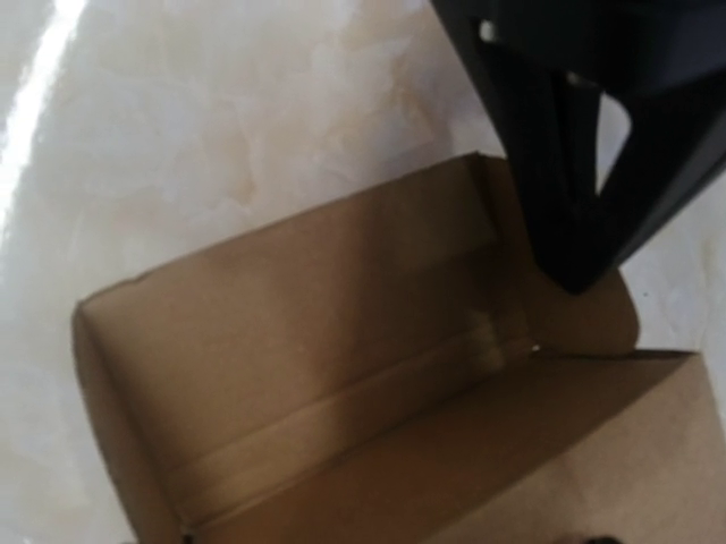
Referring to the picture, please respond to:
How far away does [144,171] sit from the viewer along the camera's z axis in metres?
0.136

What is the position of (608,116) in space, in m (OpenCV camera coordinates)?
(0.086, -0.054, 0.185)

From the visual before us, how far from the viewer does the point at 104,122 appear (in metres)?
0.133

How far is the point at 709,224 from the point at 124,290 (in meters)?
0.200

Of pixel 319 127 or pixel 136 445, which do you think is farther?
pixel 319 127

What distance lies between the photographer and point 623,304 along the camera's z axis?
0.401 feet

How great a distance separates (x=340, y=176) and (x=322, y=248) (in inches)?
0.89

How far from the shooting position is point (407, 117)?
16.0 cm

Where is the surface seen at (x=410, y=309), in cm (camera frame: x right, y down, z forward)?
(1.4, 1.0, 14.8)

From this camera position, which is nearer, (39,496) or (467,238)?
(39,496)

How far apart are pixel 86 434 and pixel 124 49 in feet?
0.315

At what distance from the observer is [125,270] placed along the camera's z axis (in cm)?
13.3

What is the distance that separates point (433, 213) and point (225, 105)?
0.061m

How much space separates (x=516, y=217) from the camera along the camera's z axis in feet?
0.480

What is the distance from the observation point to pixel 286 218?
0.471 feet

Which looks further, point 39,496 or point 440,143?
point 440,143

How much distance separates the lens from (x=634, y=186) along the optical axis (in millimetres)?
90

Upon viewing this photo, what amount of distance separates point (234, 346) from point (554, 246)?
0.254 ft

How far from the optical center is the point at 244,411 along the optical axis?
0.133 metres

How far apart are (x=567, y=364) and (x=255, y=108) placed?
10.3 cm

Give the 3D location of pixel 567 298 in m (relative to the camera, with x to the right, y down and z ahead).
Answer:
(0.052, 0.007, 0.139)
